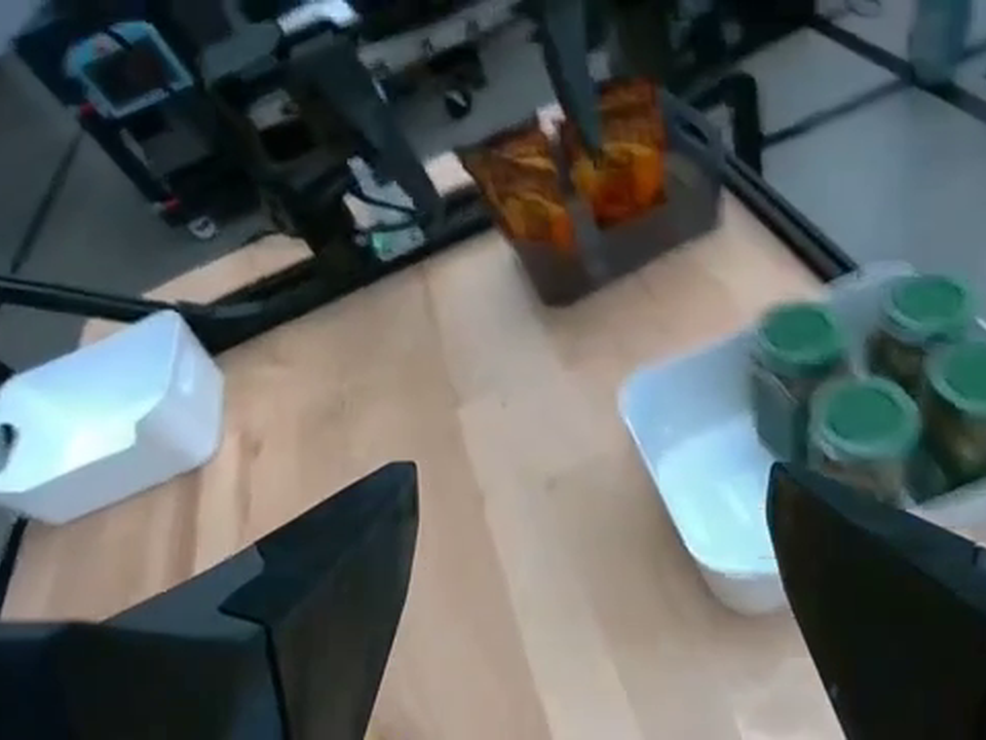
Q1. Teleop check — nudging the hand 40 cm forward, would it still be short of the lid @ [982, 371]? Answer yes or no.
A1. no

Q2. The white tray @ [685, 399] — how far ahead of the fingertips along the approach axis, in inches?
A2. Approx. 11.5 in.

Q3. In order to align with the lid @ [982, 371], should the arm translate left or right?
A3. Right, judging by the image.

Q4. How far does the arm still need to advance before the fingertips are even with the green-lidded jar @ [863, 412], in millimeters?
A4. The green-lidded jar @ [863, 412] is 186 mm ahead.

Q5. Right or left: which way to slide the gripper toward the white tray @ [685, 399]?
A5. Right, no doubt.

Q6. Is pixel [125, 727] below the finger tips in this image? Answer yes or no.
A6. Yes.

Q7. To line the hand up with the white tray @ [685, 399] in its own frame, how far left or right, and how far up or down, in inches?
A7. In the end effector's frame, pointing the fingers straight at the white tray @ [685, 399] calls for a shift of 3.4 in to the right and 4.3 in down.

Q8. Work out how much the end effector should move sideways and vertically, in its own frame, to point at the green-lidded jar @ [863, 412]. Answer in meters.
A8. It's 0.144 m to the right and 0.069 m down.

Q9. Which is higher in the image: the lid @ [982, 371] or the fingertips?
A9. In the image, the lid @ [982, 371] appears higher than the fingertips.

